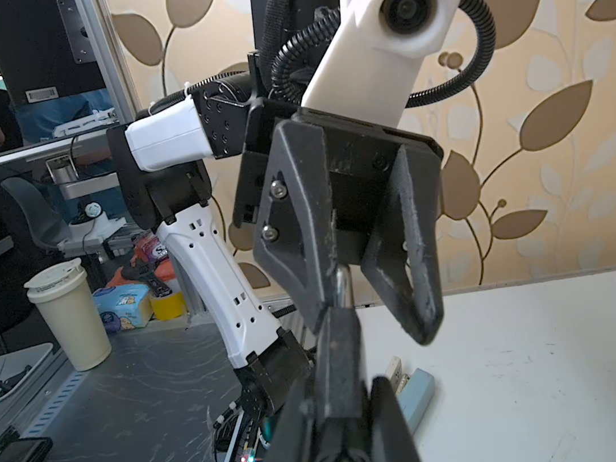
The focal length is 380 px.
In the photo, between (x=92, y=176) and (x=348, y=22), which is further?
(x=92, y=176)

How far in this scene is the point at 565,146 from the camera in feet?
2.18

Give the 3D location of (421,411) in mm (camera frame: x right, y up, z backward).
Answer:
(159, -229, -543)

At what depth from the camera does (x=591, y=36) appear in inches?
22.83

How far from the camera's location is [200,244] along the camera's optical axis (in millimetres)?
499

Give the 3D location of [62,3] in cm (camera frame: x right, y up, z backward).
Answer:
(-47.1, 41.4, -74.1)

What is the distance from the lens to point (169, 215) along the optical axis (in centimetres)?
48.9

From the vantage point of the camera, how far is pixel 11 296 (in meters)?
1.48

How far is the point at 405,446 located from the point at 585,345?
0.66 m

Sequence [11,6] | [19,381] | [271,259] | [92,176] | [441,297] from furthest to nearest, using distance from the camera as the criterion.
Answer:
[19,381] → [92,176] → [11,6] → [271,259] → [441,297]

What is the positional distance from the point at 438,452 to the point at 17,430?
0.68 meters

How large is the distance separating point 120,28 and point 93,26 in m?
0.04

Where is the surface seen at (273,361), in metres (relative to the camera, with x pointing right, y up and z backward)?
(-0.040, -0.152, -0.515)

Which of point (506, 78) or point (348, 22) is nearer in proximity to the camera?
point (348, 22)

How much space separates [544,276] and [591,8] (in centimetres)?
49.1

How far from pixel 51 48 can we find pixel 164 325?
0.57 metres

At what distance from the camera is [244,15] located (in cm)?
63.7

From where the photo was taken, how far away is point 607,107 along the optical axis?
24.64 inches

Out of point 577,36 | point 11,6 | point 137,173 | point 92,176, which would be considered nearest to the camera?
point 137,173

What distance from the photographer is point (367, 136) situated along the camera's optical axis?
173 millimetres

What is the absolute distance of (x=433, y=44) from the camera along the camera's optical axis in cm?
14.1

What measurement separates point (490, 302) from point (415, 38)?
66.2cm

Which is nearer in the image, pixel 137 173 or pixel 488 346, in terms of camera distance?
pixel 137 173
